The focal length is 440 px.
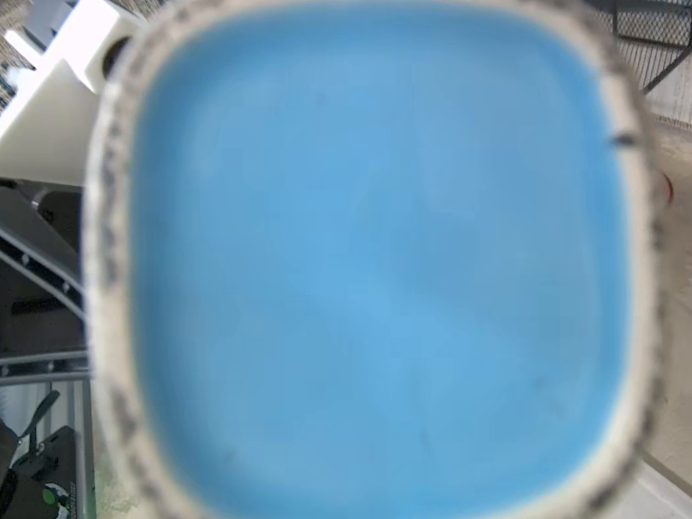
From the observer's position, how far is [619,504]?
0.30m

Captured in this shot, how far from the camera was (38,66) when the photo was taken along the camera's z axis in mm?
182

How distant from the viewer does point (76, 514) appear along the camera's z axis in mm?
461

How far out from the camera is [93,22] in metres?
0.17

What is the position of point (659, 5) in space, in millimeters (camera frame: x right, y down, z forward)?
(330, -250, 433)

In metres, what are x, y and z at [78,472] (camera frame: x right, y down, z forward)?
(-0.277, 0.205, 0.492)

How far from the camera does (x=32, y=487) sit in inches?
17.55

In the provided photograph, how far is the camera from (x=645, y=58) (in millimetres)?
469

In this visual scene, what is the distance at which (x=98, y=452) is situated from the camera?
1.652 ft

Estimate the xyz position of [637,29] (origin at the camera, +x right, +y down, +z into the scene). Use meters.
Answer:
(0.326, -0.241, 0.463)

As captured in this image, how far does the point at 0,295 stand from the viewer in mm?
165

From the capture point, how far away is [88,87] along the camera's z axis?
0.19m
